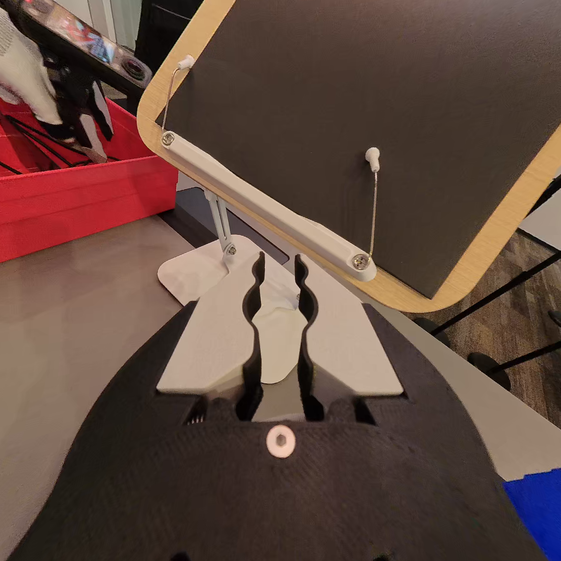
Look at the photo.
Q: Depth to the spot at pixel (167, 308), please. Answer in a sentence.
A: The depth at the spot at pixel (167, 308) is 0.294 m.
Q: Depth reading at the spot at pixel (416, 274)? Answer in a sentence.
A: The depth at the spot at pixel (416, 274) is 0.174 m.
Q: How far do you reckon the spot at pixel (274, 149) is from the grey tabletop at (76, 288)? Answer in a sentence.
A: The straight-line distance between the spot at pixel (274, 149) and the grey tabletop at (76, 288) is 0.275 m.
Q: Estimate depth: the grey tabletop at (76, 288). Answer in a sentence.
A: The estimated depth of the grey tabletop at (76, 288) from the camera is 0.276 m.
